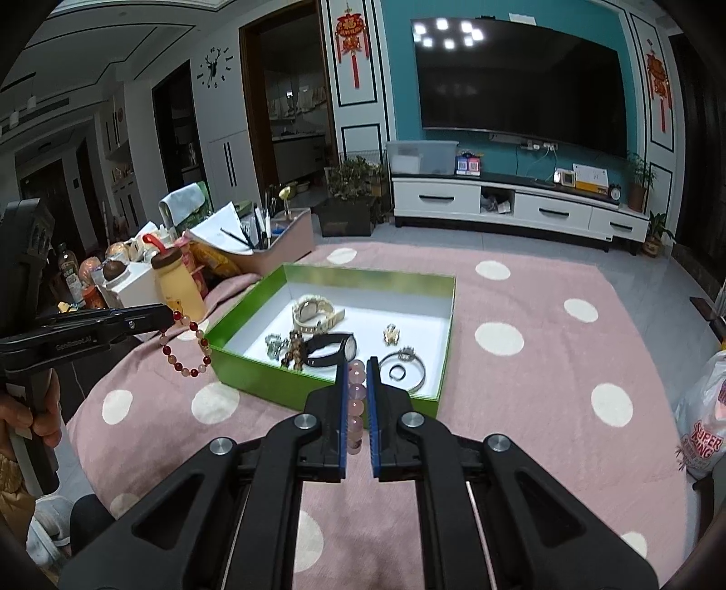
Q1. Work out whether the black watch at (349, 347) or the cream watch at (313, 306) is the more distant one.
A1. the cream watch

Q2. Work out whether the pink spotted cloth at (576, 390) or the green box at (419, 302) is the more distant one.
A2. the green box

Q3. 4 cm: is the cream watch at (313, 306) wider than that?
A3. yep

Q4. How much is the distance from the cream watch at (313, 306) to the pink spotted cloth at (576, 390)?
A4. 39 cm

